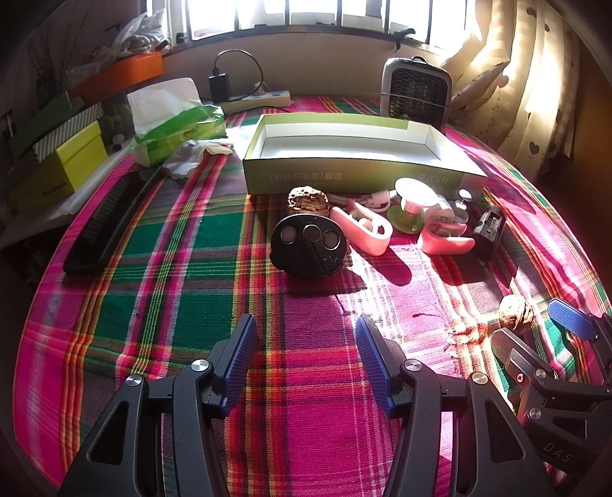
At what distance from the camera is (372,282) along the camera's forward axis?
0.143m

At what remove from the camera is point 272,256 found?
5.51 inches

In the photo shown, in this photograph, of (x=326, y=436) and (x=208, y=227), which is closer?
(x=326, y=436)

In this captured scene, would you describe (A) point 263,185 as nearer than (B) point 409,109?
Yes

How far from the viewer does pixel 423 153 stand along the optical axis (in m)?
0.269

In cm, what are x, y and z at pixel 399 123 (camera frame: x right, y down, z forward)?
(13.2, -19.1, 26.9)

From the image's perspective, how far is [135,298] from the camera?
13.4 centimetres

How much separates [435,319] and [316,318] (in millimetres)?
72

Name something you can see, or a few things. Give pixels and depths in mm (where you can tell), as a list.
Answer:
- power strip [260,100]: 401 mm
- long black case [103,226]: 174 mm
- white-topped green stand [409,203]: 156 mm
- tissue pack [176,122]: 258 mm
- walnut [515,311]
- open green-and-white box [360,172]: 182 mm

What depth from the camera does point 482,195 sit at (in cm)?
21.7

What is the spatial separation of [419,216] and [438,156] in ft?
0.578

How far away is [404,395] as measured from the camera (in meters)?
0.064

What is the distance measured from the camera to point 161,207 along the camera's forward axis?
199mm

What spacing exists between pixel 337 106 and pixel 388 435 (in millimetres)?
542

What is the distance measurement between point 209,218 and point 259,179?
0.173 ft

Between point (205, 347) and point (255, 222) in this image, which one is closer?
point (205, 347)

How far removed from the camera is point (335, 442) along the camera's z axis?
0.085 metres

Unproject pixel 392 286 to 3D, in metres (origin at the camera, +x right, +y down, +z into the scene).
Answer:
(0.055, 0.016, 0.141)
